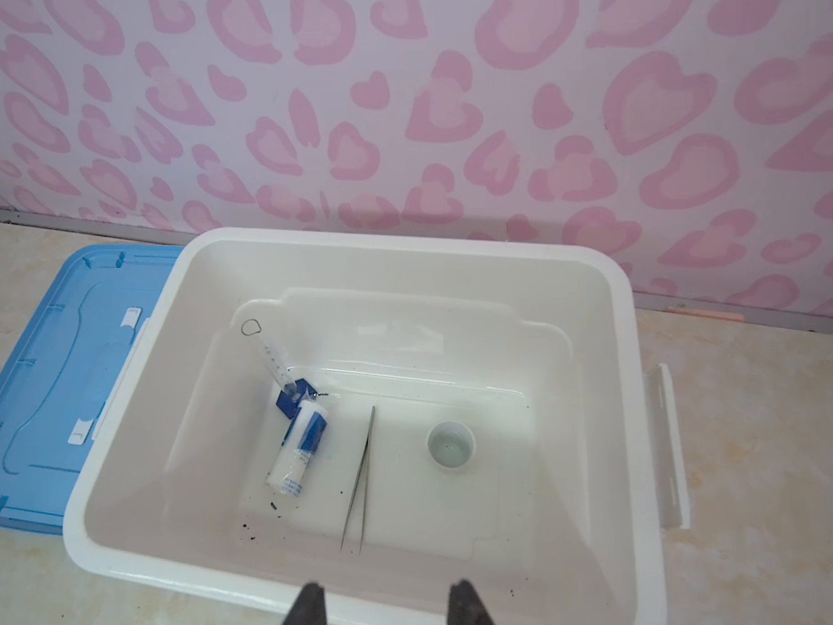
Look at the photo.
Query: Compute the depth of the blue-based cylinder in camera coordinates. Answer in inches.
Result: Around 17.6 inches
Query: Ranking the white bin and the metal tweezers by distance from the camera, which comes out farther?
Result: The metal tweezers
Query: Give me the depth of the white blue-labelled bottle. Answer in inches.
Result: Around 15.5 inches
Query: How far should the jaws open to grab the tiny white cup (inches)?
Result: Around 1.8 inches
